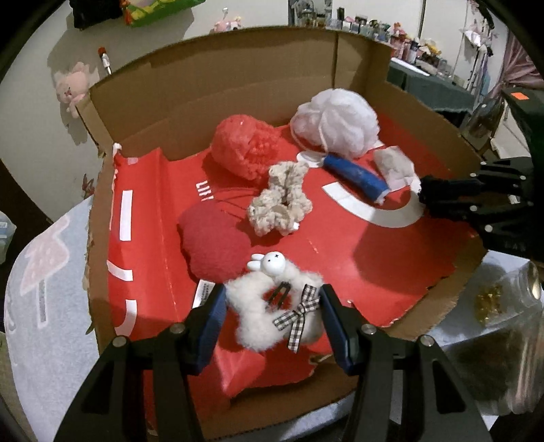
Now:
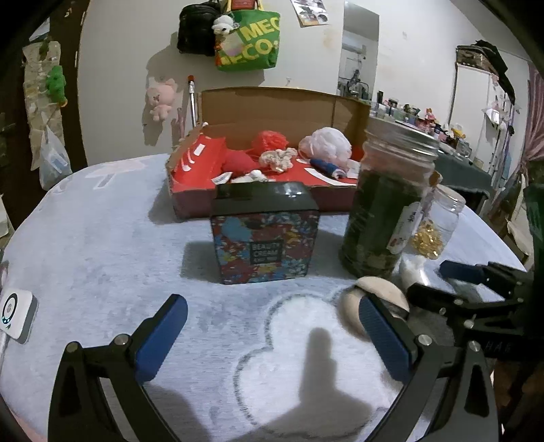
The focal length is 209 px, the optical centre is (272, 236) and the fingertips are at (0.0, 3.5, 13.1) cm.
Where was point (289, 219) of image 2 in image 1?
out of view
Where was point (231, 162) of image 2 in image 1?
[200, 247]
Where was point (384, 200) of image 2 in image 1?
out of view
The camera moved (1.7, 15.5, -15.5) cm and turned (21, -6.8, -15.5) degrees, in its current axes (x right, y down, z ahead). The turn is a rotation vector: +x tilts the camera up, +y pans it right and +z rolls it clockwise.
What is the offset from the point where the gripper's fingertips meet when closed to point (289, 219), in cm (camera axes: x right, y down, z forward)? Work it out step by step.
In image 1: out of view, so can't triangulate
Depth by eye ≈ 12.5 cm
Right of the camera = (x − centre x) × depth / focal length = (289 − 272) × 12.5 / 209 = 1.0 cm
Down from the camera = (y − centre y) × depth / focal length = (219 − 236) × 12.5 / 209 = -1.0 cm
From the fingertips = (right, down, depth) − fingertips = (1.0, -1.0, 12.5) − (0.0, 3.5, 13.1) = (1.0, -4.5, -0.6) cm
Between the fingers? no
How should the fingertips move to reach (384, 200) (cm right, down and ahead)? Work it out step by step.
In image 1: out of view, so can't triangulate
Depth by eye ≈ 12.7 cm
Right of the camera ≈ 7.6 cm
Down from the camera ≈ -2.4 cm
From the fingertips = (right, down, depth) − fingertips = (7.6, -2.4, 12.7) − (0.0, 3.5, 13.1) = (7.6, -5.9, -0.4) cm
Between the fingers? no
